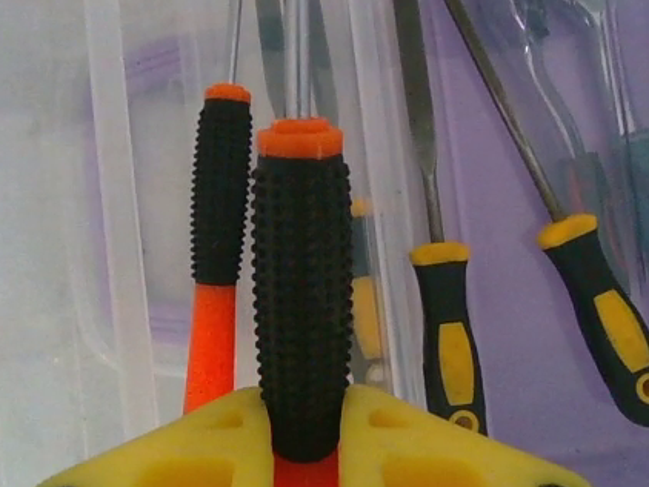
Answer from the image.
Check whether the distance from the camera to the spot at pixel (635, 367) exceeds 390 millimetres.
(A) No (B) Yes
(A) No
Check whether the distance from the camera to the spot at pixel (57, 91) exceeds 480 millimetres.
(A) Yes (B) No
(B) No
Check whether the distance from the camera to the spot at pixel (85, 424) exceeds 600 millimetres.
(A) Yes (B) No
(B) No
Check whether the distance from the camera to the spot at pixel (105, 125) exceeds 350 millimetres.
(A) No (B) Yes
(A) No
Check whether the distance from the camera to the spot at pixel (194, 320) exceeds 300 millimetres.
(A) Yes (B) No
(B) No
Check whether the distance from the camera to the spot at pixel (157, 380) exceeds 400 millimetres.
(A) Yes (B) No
(B) No
